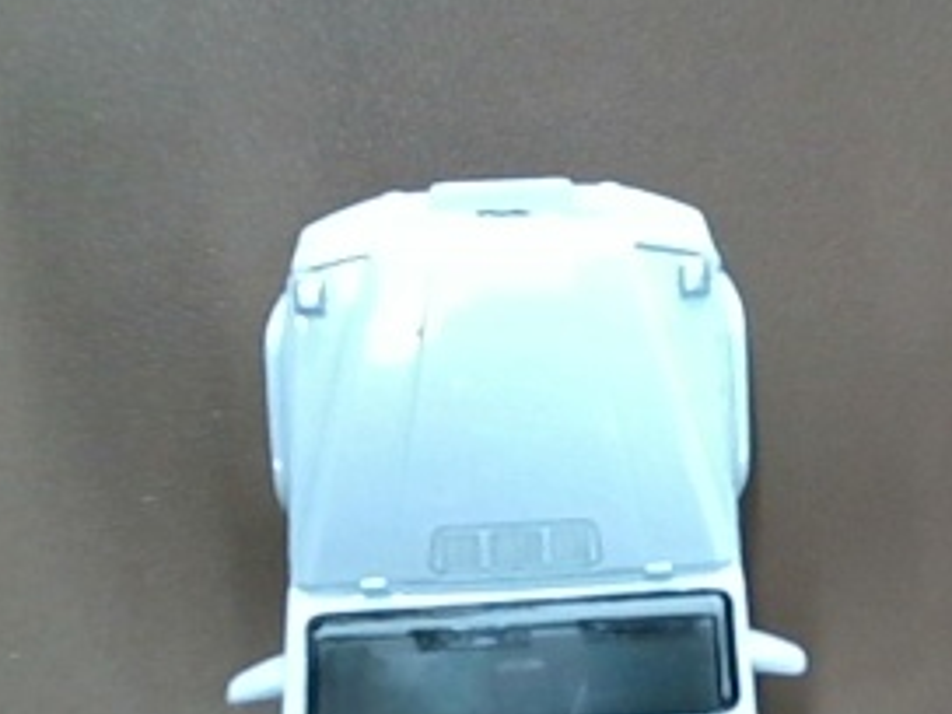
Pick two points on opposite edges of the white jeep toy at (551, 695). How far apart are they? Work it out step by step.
True size ≈ 4.5 cm
Endpoints: (281, 703), (754, 690)
Apparent size = √((754 - 281)² + (703 - 690)²) = 473 px
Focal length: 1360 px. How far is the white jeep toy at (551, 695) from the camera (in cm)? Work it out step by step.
Distance = focal length · true size / apparent size = 1360 · 4.5 / 473 = 12.9 cm
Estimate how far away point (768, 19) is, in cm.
16.5
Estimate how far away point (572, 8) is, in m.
0.163
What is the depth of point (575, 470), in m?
0.134
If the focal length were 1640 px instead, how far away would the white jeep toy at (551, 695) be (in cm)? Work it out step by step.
Distance = focal length · true size / apparent size = 1640 · 4.5 / 473 = 15.6 cm
